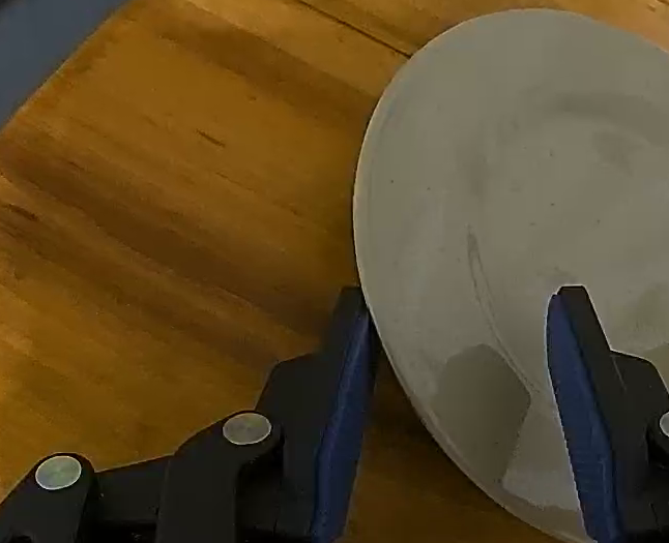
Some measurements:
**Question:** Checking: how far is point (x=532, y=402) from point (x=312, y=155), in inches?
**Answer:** Straight line: 3.5 inches.

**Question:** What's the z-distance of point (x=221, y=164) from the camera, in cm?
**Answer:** I'd estimate 16.5 centimetres.

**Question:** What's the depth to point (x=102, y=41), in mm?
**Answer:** Roughly 173 millimetres.

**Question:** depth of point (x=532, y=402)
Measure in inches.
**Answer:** Maybe 5.1 inches.

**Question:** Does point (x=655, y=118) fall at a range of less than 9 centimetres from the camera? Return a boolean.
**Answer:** False

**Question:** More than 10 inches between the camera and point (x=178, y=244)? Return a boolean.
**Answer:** False

